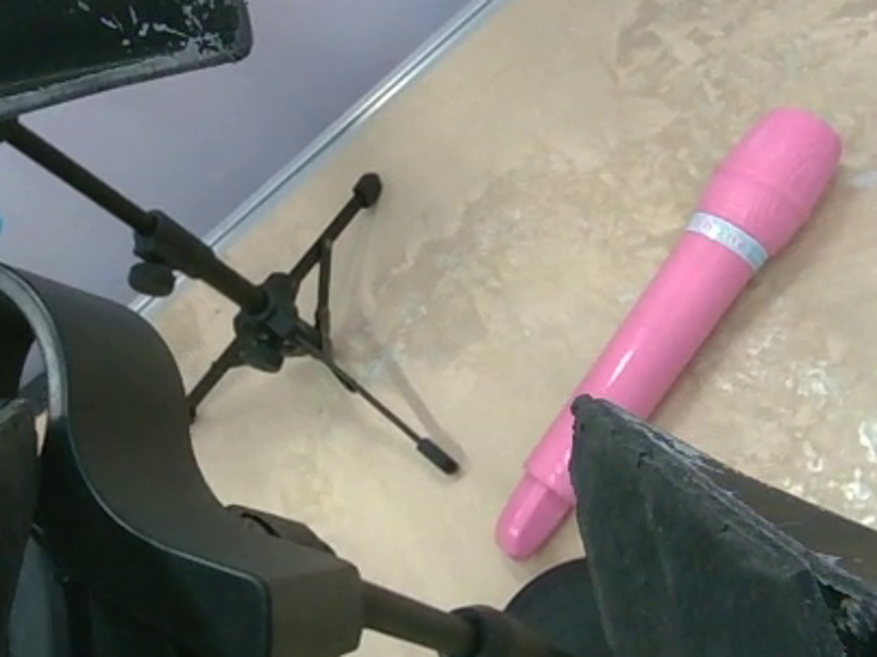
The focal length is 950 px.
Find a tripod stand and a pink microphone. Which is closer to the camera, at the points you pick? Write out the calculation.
Tripod stand: at (277, 336), depth: about 49.9 cm
Pink microphone: at (771, 179), depth: about 40.6 cm
Compare the depths: 40.6 < 49.9
Closer: pink microphone
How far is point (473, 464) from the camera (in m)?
0.471
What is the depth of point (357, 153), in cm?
60.7
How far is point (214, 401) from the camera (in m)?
0.584
